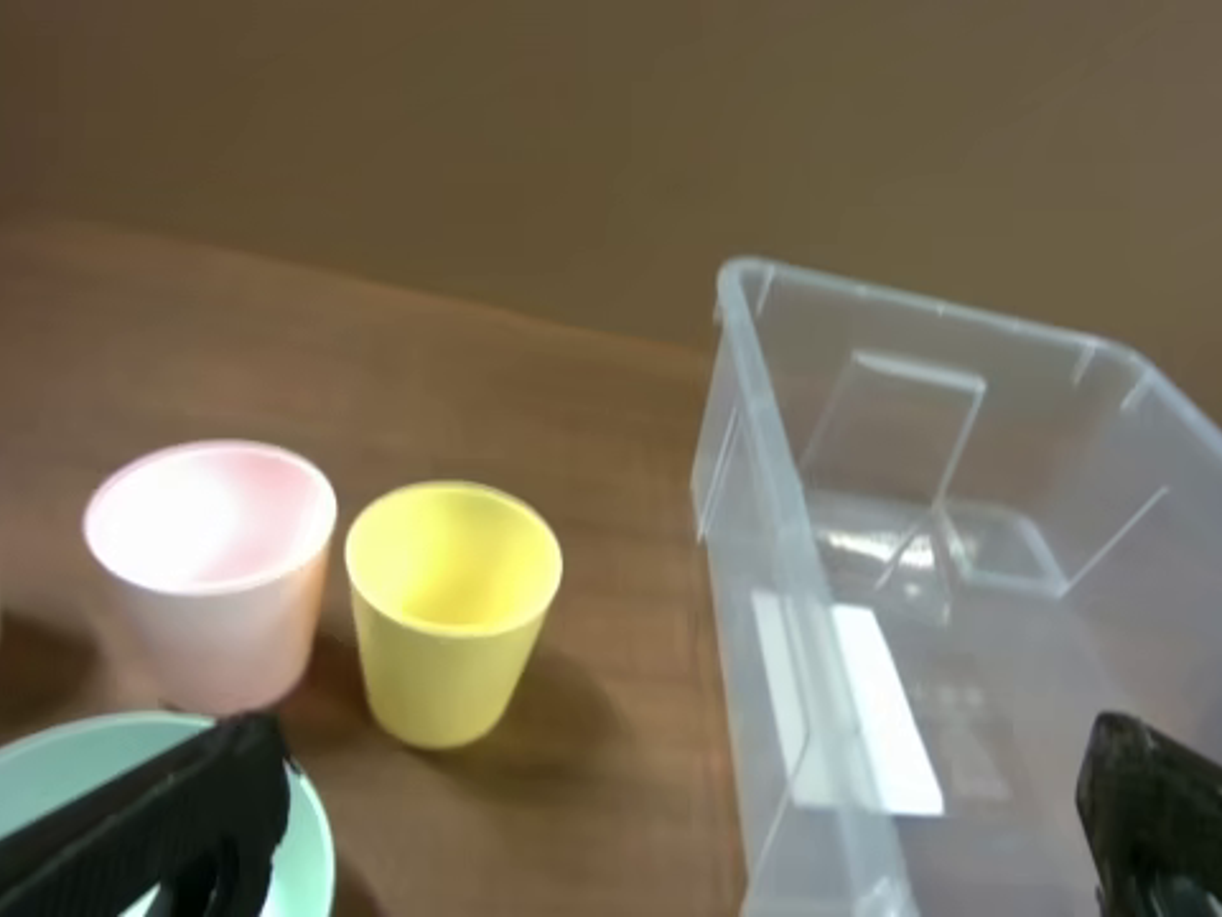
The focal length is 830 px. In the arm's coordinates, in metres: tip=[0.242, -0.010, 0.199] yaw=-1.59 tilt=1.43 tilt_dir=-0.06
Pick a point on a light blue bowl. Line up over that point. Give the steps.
Light blue bowl: at (39, 773)
Where the gripper would land: below the picture
Gap right in the picture: about -0.153 m
Gap up in the picture: about 0.088 m
Picture right, in the arm's axes = (cos(yaw), sin(yaw)) = (cos(-1.59), sin(-1.59)) = (-0.019, -1.000)
Picture up, in the arm's axes = (-sin(yaw), cos(yaw)) = (1.000, -0.019)
Move = gap right * picture right + gap up * picture up = -0.153 * (-0.019, -1.000) + 0.088 * (1.000, -0.019) = (0.091, 0.151) m
Target = tip + move = (0.242, -0.010) + (0.091, 0.151) = (0.333, 0.141) m
Length of the move = sqrt(0.091^2 + 0.151^2) = 0.176 m
Lined up before the move (within 0.02 m)? 0.176 >= 0.02, so no
